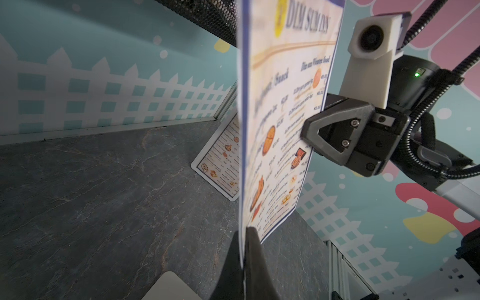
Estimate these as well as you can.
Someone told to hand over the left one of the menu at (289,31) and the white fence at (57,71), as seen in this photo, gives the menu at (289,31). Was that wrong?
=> yes
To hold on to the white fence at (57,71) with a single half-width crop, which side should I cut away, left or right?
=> right
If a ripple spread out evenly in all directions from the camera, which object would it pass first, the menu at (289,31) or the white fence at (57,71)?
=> the menu
